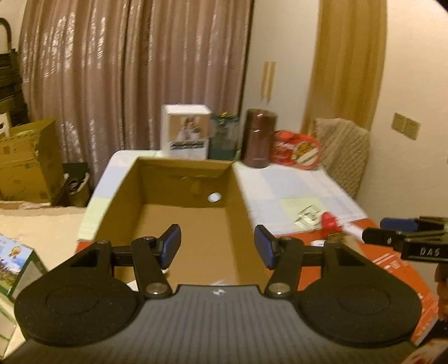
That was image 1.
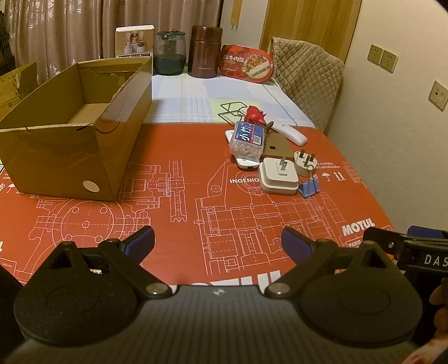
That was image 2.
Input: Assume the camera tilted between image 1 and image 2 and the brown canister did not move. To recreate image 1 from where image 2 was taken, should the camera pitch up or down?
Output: Up
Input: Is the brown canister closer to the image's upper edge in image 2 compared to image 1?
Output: Yes
